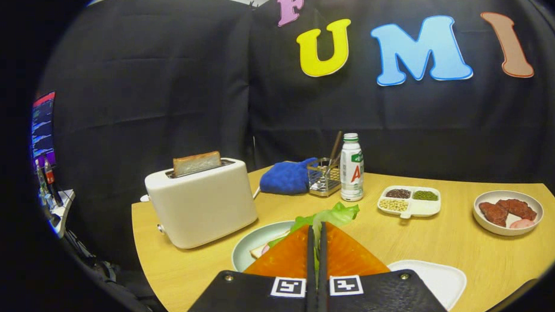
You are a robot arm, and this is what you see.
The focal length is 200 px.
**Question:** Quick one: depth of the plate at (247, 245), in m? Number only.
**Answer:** 0.333

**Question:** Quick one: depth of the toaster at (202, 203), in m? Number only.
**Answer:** 0.351

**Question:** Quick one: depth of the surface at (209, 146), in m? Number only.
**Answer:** 1.137

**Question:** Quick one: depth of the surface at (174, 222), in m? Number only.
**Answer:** 0.318

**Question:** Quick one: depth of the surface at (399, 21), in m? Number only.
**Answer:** 0.432

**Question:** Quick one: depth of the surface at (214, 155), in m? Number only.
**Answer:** 0.435

